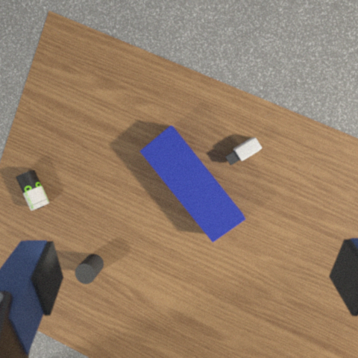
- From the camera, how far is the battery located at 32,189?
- About 0.384 meters
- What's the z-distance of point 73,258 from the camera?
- About 0.419 meters
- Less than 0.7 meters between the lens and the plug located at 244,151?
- Yes
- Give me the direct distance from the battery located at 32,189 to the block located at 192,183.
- About 0.212 meters
